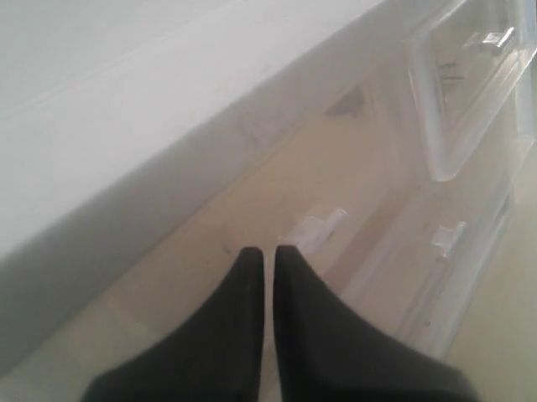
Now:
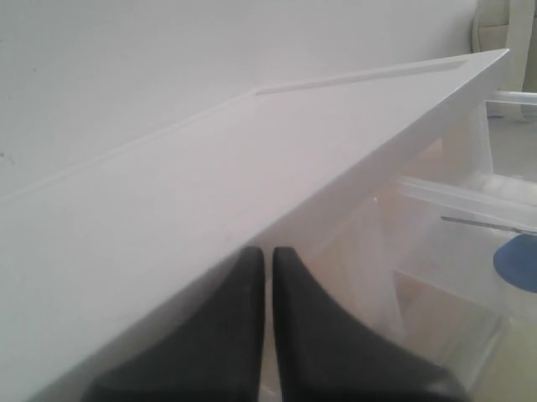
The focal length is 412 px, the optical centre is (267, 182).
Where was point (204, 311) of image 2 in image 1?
on the gripper
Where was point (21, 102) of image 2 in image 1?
out of view
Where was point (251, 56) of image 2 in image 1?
out of view
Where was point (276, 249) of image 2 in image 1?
on the gripper
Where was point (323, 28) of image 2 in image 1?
out of view
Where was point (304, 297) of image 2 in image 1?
on the gripper
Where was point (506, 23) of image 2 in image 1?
out of view
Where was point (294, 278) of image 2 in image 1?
on the gripper
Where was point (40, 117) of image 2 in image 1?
out of view
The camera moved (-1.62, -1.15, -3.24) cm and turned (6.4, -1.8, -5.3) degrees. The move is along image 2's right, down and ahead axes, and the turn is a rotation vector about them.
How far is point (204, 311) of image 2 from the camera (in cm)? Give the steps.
In image 1: it moves with the camera, so can't triangulate
Depth by eye ≈ 8.0 cm
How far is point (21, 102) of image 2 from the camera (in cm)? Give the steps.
In image 1: out of view, so can't triangulate
Depth by eye ≈ 28.0 cm
